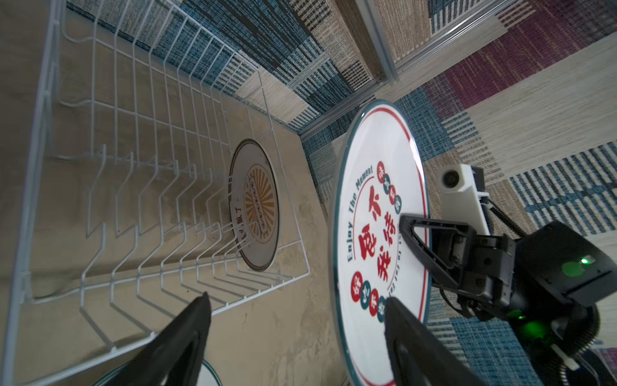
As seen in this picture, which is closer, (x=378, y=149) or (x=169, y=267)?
(x=378, y=149)

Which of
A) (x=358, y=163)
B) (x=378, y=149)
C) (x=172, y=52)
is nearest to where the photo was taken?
(x=358, y=163)

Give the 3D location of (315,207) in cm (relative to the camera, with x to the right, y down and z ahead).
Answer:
(6.6, 6.9, 74.3)

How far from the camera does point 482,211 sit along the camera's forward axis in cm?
25.9

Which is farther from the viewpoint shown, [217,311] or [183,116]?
[183,116]

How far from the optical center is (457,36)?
636mm

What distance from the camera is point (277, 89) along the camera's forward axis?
66.6 cm

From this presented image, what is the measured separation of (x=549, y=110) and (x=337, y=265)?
740 millimetres

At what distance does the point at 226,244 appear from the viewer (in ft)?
1.229

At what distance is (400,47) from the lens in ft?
2.145

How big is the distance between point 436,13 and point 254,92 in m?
0.542

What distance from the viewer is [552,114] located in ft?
1.686

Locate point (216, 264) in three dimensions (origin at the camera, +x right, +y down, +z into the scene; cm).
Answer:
(-13.8, 12.5, 37.3)

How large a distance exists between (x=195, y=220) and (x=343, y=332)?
321 millimetres

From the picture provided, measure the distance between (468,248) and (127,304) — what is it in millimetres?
394

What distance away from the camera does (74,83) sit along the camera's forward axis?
0.303 meters

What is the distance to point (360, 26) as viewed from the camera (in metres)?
0.557

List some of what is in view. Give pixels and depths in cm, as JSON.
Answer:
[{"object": "sunburst plate", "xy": [262, 202], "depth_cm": 35.5}]
